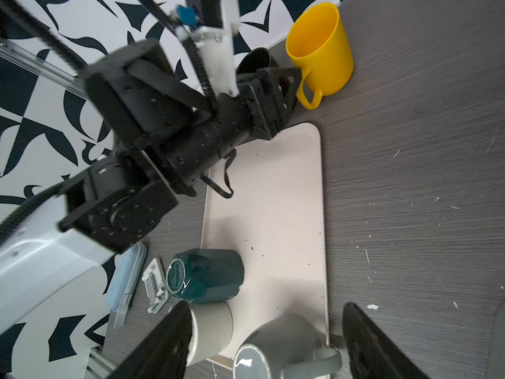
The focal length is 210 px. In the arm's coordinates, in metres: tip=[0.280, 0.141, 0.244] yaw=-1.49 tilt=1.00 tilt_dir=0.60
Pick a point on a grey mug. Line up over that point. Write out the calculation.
Grey mug: pixel (281, 351)
Spot straight below the gripper: (374, 287)
Offset right in the image ≈ -0.088 m
Offset up in the image ≈ -0.060 m
Image right, in the arm's axes = (cos(yaw), sin(yaw)) = (cos(-1.49), sin(-1.49)) = (0.081, -0.997)
Image up, in the arm's axes = (-sin(yaw), cos(yaw)) = (0.997, 0.081)
Move = offset right × image right + offset up × image up = -0.088 × (0.081, -0.997) + (-0.060) × (0.997, 0.081) = (-0.067, 0.083) m
Target = tip + move = (0.280, 0.141) + (-0.067, 0.083) = (0.213, 0.224) m
Length of the move = √((-0.067)² + 0.083²) = 0.107 m
Lined up before the move (within 0.02 m)? 0.107 ≥ 0.02, so no
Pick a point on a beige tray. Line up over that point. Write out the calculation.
Beige tray: pixel (268, 223)
Spot straight below the gripper: (374, 287)
Offset right in the image ≈ -0.158 m
Offset up in the image ≈ 0.096 m
Image right, in the arm's axes = (cos(yaw), sin(yaw)) = (cos(-1.49), sin(-1.49)) = (0.081, -0.997)
Image up, in the arm's axes = (-sin(yaw), cos(yaw)) = (0.997, 0.081)
Move = offset right × image right + offset up × image up = -0.158 × (0.081, -0.997) + 0.096 × (0.997, 0.081) = (0.083, 0.165) m
Target = tip + move = (0.280, 0.141) + (0.083, 0.165) = (0.363, 0.306) m
Length of the move = √(0.083² + 0.165²) = 0.185 m
Lined up before the move (within 0.02 m)? 0.185 ≥ 0.02, so no
